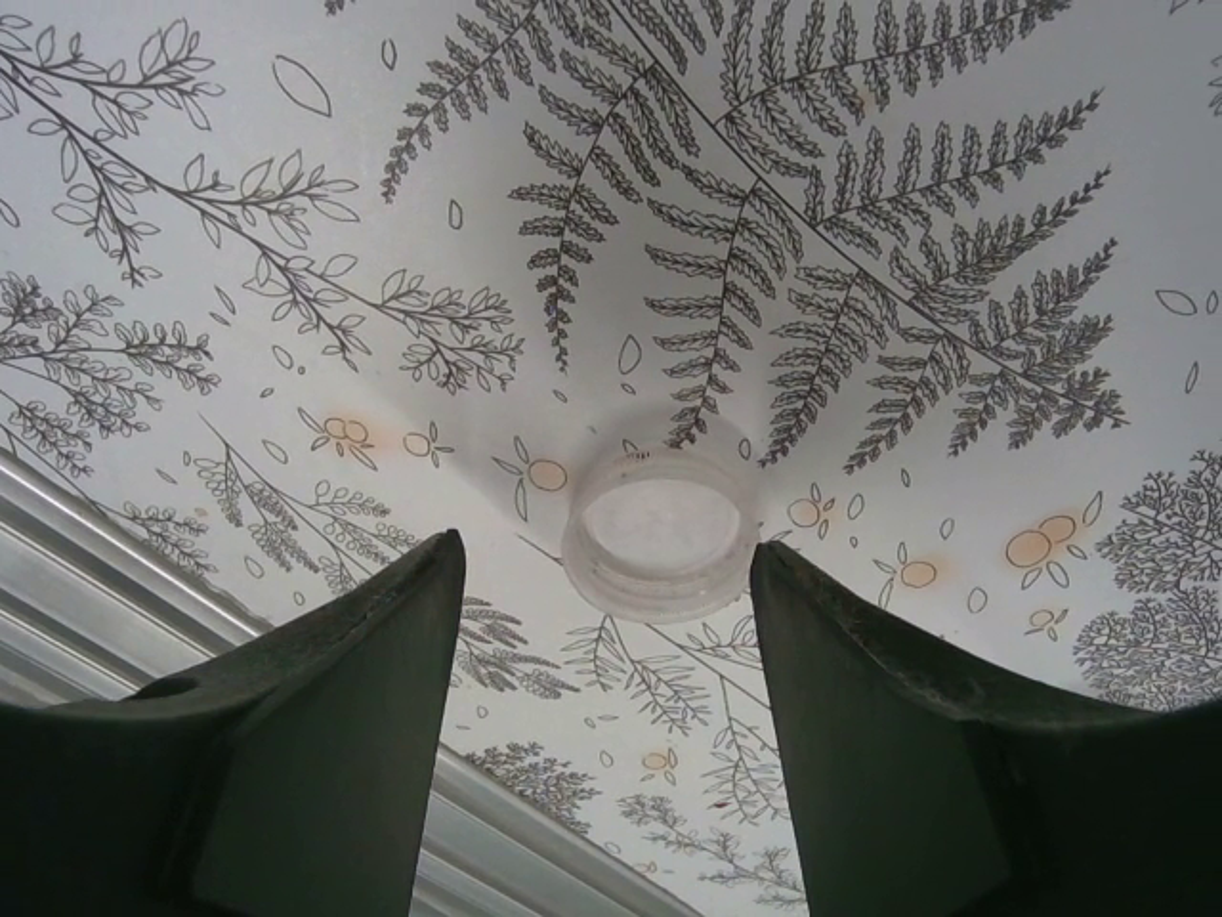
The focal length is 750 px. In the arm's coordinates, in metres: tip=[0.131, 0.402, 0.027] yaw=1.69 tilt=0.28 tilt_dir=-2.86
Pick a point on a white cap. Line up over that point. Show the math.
White cap: at (655, 532)
Where the gripper would land: (611, 499)
Gap right in the image: about 0.010 m
Gap up in the image: about -0.009 m
Image right, in the arm's axes = (cos(yaw), sin(yaw)) = (cos(1.69), sin(1.69)) = (-0.119, 0.993)
Image up, in the arm's axes = (-sin(yaw), cos(yaw)) = (-0.993, -0.119)
Move = gap right * image right + gap up * image up = 0.010 * (-0.119, 0.993) + (-0.009) * (-0.993, -0.119) = (0.008, 0.011) m
New position = tip + move = (0.131, 0.402) + (0.008, 0.011) = (0.139, 0.413) m
Length of the move = sqrt(0.008^2 + 0.011^2) = 0.014 m
Lined up before the move (within 0.02 m)? 0.014 < 0.02, so yes
